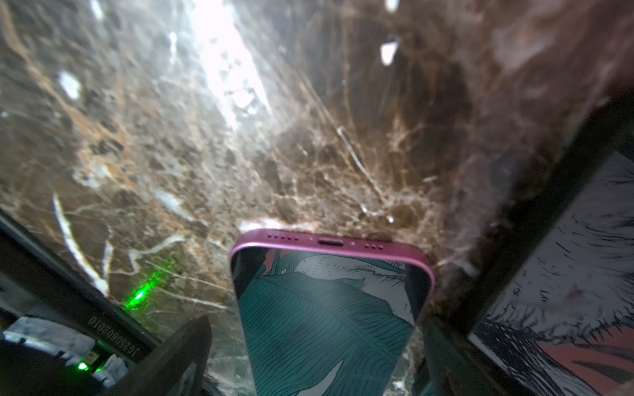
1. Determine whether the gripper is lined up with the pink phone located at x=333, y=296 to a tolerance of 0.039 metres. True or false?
True
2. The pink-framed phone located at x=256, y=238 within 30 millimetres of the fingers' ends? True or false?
False
